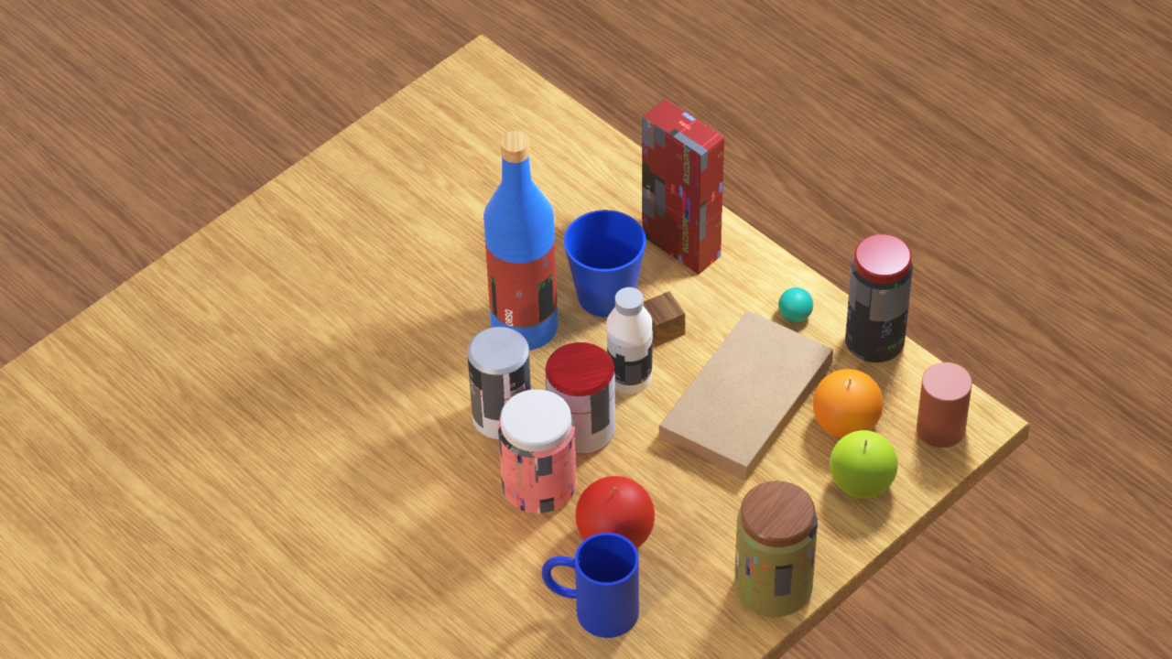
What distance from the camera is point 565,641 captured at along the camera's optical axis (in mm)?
2942

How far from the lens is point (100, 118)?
4.613m

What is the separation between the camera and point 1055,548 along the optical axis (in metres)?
4.037

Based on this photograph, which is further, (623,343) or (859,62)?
(859,62)

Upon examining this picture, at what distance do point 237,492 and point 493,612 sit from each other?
0.321 m

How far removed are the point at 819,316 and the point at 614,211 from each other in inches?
10.28

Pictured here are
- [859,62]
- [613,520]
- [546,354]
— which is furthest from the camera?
[859,62]

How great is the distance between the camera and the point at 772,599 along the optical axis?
2.924 m

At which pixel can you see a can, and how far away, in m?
(495,374), 3.019 m

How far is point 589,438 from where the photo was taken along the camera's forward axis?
3072 millimetres

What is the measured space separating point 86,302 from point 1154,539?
1642 millimetres

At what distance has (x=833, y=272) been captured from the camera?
437.6 centimetres

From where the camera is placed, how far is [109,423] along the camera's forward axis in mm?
3136

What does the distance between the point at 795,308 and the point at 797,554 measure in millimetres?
400

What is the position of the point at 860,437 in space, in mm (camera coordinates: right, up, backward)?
(292, -114, -3023)

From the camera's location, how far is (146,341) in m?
3.209

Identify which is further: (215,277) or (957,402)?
(215,277)

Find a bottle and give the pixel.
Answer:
[630,341]

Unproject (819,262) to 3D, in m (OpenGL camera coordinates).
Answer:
(0.361, 0.104, -4.389)
